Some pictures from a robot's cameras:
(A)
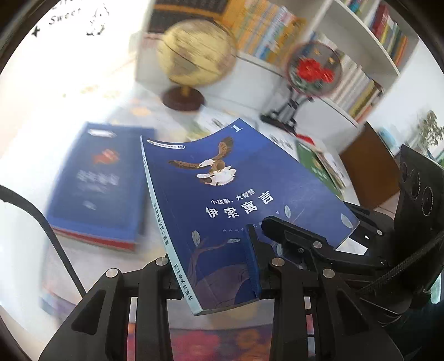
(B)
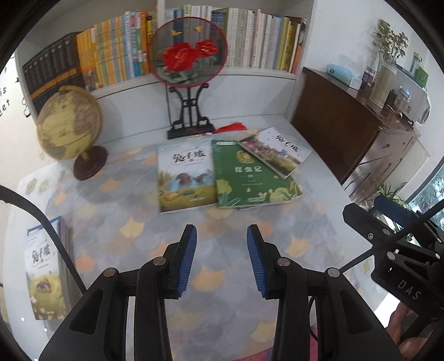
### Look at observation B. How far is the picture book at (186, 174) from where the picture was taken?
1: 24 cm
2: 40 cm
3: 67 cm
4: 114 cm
2

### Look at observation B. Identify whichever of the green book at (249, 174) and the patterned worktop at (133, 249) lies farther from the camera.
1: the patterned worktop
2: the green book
2

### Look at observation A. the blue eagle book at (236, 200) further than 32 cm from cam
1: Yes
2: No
2

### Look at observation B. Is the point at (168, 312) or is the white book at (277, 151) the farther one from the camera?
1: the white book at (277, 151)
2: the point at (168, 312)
1

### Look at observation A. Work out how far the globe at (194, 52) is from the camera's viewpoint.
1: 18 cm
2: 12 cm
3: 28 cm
3

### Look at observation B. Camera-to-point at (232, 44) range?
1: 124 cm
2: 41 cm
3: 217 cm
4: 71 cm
2

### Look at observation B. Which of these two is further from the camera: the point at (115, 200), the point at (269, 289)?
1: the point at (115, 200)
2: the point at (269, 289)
1

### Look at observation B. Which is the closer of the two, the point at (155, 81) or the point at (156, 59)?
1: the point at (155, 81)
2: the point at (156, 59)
2

